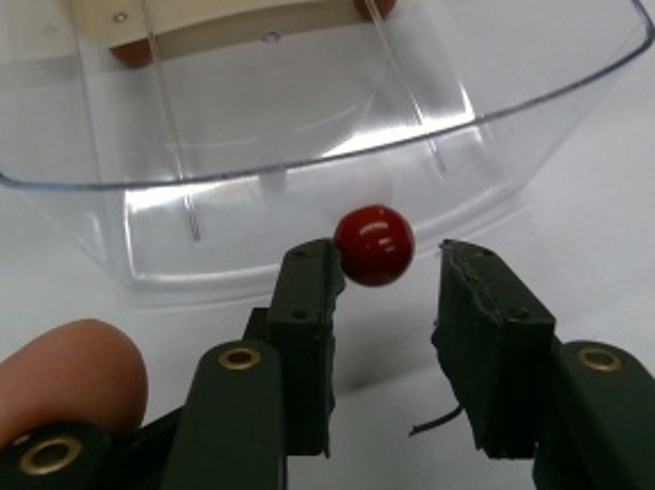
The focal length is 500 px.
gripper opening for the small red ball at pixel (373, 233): 1.4 cm
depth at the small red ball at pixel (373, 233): 9.4 cm
